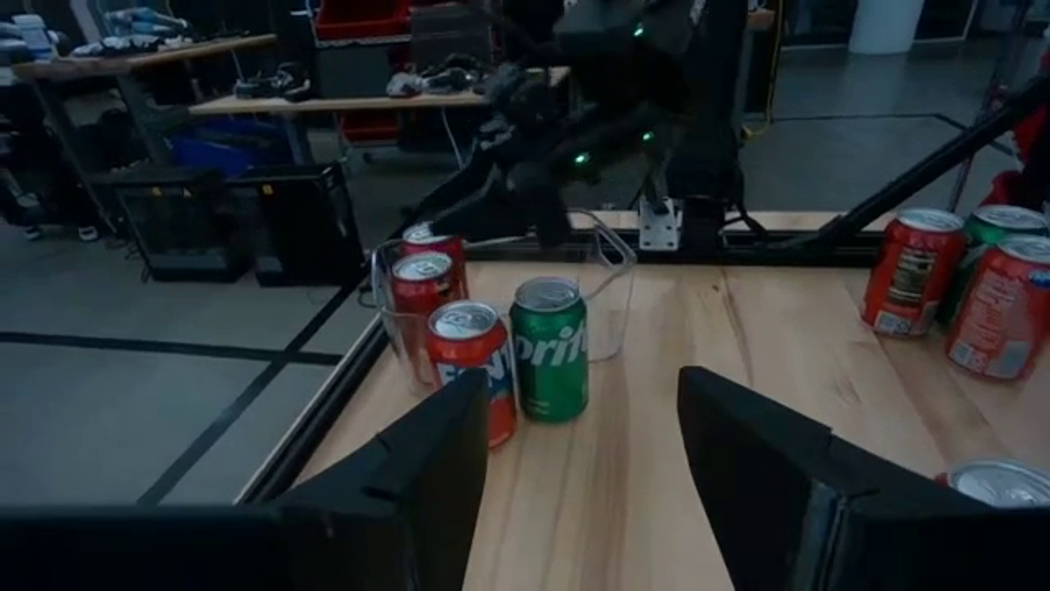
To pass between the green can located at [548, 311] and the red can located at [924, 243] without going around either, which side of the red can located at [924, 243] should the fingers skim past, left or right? left
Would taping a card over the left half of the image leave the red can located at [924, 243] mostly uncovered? yes
